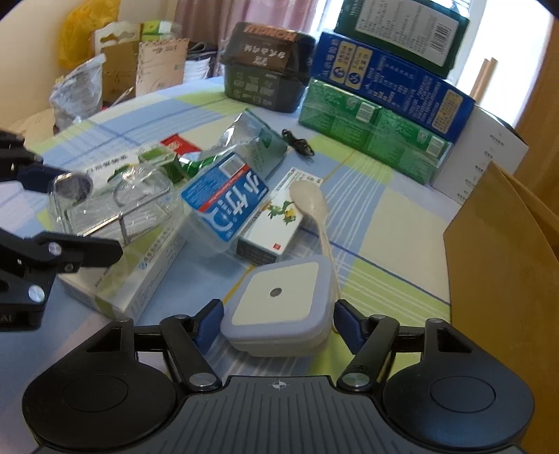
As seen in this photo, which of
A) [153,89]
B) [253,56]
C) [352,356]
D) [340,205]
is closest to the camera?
[352,356]

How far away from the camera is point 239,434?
1.57 inches

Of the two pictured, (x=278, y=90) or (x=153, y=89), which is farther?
(x=153, y=89)

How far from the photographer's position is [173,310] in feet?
0.550

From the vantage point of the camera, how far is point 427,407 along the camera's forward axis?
1.68 inches

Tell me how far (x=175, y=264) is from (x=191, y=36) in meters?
1.869

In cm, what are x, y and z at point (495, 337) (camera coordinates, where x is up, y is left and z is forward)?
(-7.1, -16.2, 13.7)

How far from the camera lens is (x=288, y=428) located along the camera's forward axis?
4.3 centimetres

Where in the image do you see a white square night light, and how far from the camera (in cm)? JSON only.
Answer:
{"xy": [280, 300], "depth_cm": 13.0}

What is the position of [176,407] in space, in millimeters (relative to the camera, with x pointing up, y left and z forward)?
(-37, 23, 47)

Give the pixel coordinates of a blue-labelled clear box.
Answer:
(224, 206)

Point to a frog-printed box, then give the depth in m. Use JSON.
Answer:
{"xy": [276, 224], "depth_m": 0.217}

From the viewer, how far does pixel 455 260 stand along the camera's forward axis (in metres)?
0.255

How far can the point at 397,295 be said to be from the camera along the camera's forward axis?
0.738ft

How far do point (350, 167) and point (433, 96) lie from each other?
188 mm

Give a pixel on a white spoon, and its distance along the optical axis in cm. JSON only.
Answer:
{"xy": [311, 206], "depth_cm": 23.1}

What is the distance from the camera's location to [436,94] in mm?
310

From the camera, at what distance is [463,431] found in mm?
33

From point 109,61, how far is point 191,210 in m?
1.203

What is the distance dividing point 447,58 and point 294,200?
34.6 centimetres

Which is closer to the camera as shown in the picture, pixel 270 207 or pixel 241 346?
pixel 241 346
